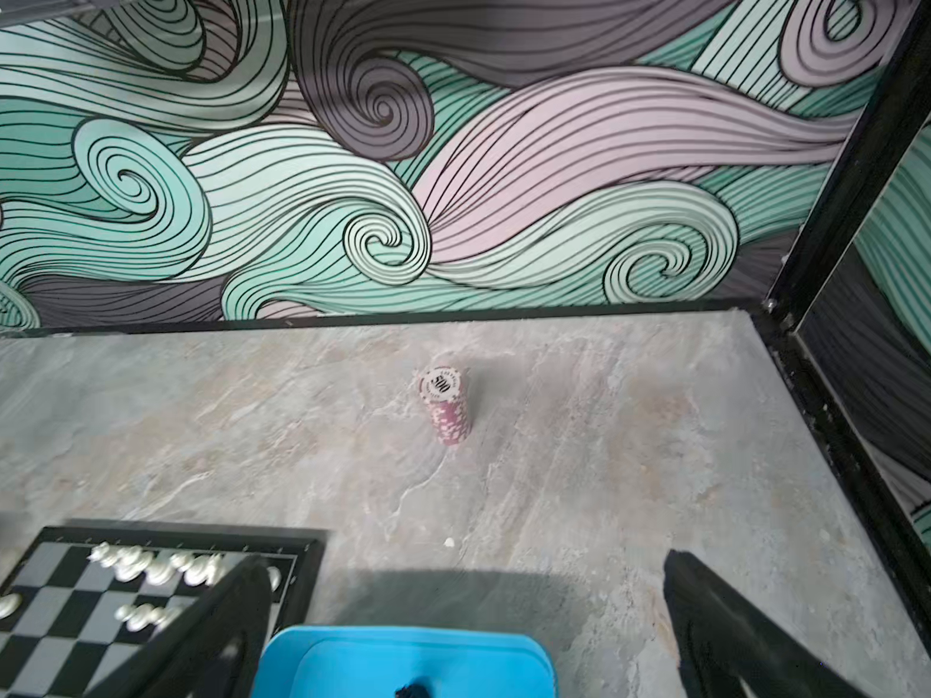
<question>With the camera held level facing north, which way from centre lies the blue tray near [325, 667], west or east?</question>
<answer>west</answer>
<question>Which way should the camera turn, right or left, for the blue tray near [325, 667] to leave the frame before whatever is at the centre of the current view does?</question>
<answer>right</answer>
